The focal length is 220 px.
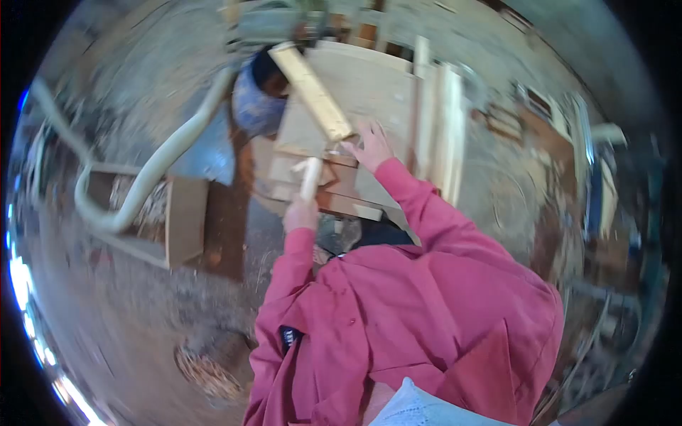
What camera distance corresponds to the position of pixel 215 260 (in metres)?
1.417

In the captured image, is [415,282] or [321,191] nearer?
[415,282]

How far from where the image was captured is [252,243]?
1.449 m

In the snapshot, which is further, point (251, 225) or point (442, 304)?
point (251, 225)

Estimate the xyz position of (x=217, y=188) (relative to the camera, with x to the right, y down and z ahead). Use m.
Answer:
(-0.931, -0.197, 1.440)

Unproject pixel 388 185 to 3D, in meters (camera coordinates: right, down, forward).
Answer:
(0.105, -0.066, 0.487)

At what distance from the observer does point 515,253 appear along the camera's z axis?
59.93 inches

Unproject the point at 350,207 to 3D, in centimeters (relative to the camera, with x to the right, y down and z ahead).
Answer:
(2.5, -2.2, 68.8)

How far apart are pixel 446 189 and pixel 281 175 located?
0.498m

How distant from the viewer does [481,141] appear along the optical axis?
4.926ft

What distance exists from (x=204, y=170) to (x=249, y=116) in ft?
2.046

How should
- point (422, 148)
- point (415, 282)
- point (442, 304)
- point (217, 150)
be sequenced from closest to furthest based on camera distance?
point (442, 304)
point (415, 282)
point (422, 148)
point (217, 150)

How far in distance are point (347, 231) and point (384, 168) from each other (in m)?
1.110

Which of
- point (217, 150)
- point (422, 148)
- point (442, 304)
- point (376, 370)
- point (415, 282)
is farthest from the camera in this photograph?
point (217, 150)

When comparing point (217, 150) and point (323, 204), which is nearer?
point (323, 204)

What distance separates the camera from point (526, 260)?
152.7 centimetres

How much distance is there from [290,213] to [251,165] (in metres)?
1.087

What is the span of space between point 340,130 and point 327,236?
3.178 ft

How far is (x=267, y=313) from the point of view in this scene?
35.9 cm

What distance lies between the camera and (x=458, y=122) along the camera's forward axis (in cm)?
60.4

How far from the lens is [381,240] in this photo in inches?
26.30

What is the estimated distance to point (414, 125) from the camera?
62.8 centimetres

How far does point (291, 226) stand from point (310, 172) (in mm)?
161
